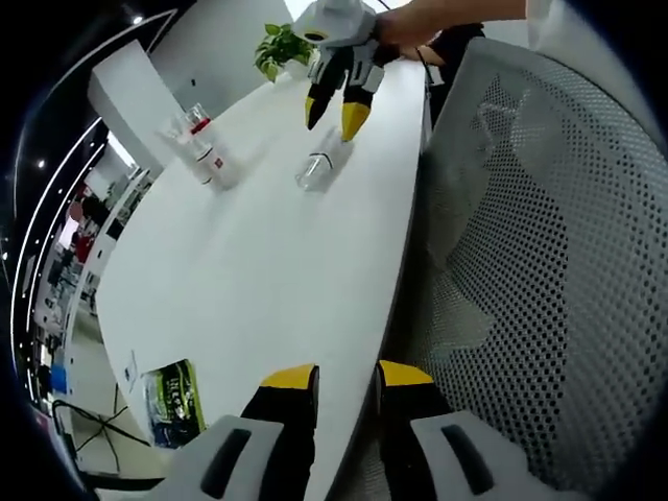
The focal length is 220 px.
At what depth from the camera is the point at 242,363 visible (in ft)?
0.57

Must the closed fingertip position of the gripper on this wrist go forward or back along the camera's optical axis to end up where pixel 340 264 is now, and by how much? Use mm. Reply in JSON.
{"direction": "forward", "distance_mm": 71}

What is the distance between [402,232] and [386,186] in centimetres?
6.6

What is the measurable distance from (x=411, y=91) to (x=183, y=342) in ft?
2.03

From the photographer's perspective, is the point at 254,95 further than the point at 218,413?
Yes

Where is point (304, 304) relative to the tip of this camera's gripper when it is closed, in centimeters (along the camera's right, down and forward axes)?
(-3.2, -1.6, 6.1)

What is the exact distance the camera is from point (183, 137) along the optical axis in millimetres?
241

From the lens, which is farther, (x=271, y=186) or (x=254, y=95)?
(x=254, y=95)

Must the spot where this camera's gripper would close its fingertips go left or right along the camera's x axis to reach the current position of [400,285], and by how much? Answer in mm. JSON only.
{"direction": "right", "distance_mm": 49}

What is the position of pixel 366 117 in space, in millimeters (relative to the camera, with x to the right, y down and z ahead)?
(25, -161, 202)

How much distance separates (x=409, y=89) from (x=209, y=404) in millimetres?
656

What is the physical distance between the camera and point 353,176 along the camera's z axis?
0.820 feet

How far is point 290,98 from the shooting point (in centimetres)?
56.3

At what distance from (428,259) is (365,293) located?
6.3cm

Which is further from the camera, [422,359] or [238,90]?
[238,90]

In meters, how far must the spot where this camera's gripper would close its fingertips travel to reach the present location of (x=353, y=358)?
0.04

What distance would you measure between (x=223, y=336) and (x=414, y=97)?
1.702 ft

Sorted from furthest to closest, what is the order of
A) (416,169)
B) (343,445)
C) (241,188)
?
(241,188)
(416,169)
(343,445)

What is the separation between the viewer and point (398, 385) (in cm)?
8.5

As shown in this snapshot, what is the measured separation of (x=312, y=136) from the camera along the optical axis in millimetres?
340

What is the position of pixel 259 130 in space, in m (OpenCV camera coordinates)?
(-0.214, -0.337, 0.454)

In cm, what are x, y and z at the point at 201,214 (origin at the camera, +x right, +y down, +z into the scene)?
(-25.2, -8.9, 32.5)

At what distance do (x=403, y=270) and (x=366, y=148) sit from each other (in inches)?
7.41

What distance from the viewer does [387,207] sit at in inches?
8.37

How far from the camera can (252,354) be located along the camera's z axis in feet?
0.57

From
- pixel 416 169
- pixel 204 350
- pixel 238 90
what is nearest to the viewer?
pixel 204 350

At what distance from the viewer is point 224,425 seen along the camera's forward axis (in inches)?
1.95
